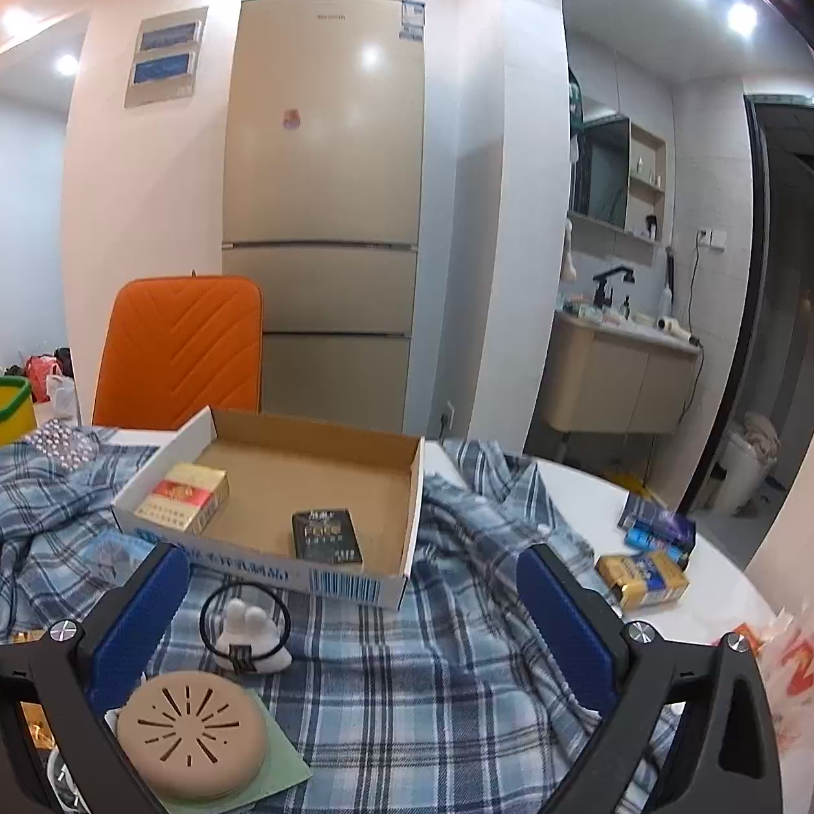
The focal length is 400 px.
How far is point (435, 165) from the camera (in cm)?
127.2
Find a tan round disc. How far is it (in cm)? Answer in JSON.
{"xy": [192, 743], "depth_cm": 14.0}
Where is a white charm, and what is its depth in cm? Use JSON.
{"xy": [247, 633], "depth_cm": 20.4}
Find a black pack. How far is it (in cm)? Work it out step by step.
Location: (327, 537)
Opposite edges: (293, 537), (355, 537)
Apparent size = 355 − 293 = 62 px
Actual size ≈ 4.8 cm
Distance from the camera = focal length × actual size / apparent size = 400 × 4.8 / 62 = 31.0 cm
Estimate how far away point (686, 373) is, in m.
1.21
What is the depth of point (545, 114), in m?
0.81
